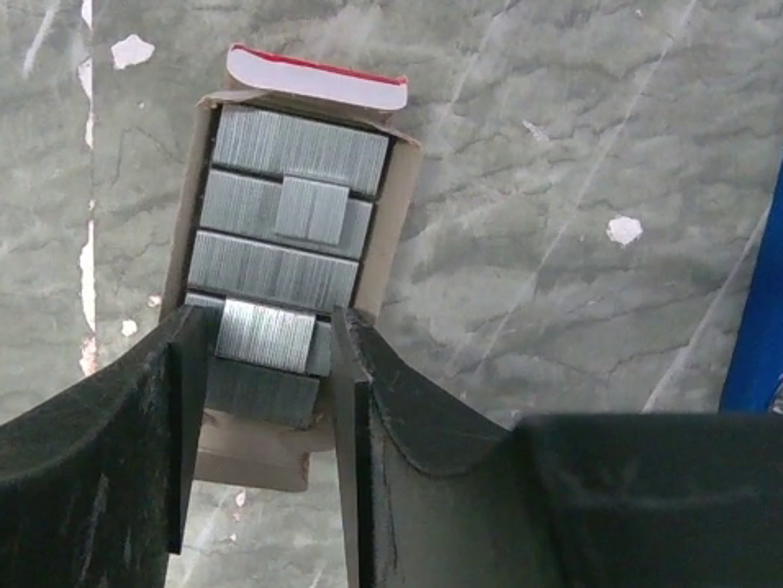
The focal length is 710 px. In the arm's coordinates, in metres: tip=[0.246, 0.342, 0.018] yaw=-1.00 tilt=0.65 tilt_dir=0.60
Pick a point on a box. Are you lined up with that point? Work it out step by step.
Box: at (251, 452)
Spot straight below the gripper: (269, 328)
Gap right in the image: about -0.004 m
Gap up in the image: about -0.029 m
Image right, in the arm's axes = (cos(yaw), sin(yaw)) = (cos(-1.00), sin(-1.00)) = (0.540, -0.841)
Image up, in the arm's axes = (-sin(yaw), cos(yaw)) = (0.841, 0.540)
Move = gap right * image right + gap up * image up = -0.004 * (0.540, -0.841) + (-0.029) * (0.841, 0.540) = (-0.027, -0.012) m
New position = tip + move = (0.246, 0.342) + (-0.027, -0.012) = (0.219, 0.330) m
Distance to move = sqrt((-0.027)^2 + (-0.012)^2) = 0.030 m
Lined up (within 0.02 m)? 0.030 >= 0.02, so no
